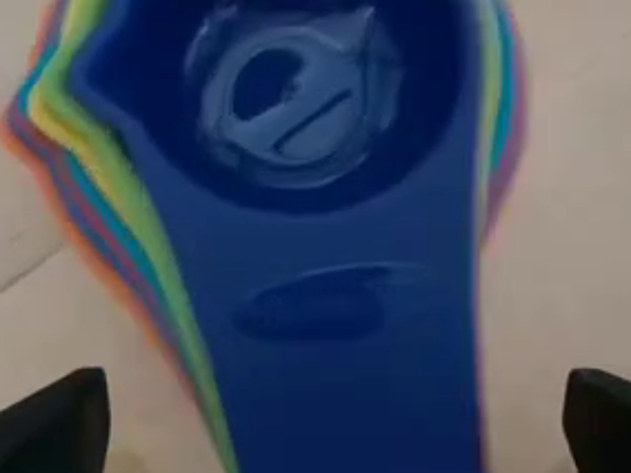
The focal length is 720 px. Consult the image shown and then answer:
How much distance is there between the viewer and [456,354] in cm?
10.0

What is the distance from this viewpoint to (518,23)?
0.610 ft

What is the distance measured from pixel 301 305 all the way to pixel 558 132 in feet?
0.357

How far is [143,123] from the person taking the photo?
104mm

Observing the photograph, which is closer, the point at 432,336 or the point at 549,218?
the point at 432,336

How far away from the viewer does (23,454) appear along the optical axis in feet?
0.241

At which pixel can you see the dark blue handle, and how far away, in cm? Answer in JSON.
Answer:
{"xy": [349, 447], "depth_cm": 9.8}

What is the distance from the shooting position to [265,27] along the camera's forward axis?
0.380ft

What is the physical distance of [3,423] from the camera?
0.258 ft

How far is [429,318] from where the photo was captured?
3.91 inches

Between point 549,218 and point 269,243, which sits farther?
point 549,218

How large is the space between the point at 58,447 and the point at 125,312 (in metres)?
0.086

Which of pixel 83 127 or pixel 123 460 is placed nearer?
pixel 83 127

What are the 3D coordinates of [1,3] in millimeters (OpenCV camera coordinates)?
(-79, -59, 179)

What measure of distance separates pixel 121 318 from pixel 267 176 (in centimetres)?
7.7

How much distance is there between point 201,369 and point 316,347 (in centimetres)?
1.7

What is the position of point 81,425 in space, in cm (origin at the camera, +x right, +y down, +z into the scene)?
(-3.0, 2.4, 9.0)

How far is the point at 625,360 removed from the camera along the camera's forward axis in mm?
171
